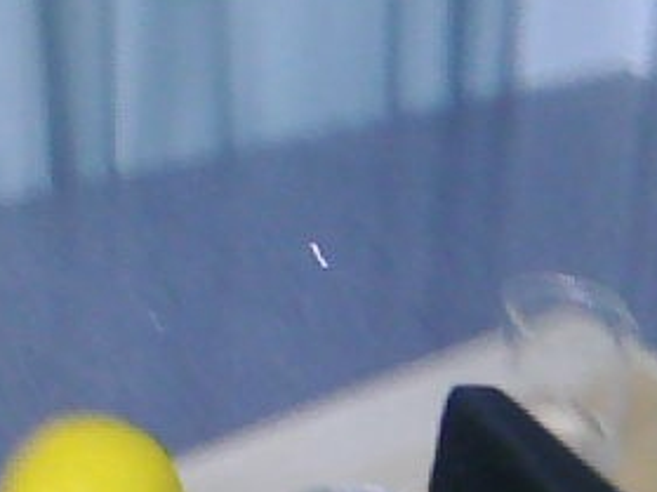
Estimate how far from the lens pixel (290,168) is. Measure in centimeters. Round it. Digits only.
81
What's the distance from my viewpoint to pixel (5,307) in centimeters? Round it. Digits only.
61
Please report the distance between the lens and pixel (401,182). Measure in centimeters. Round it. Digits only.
79
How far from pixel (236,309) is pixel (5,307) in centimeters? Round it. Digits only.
12
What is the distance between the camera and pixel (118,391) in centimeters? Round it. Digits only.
55
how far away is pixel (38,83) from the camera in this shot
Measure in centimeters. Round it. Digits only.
73
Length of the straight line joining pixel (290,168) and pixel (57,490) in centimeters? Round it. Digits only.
47
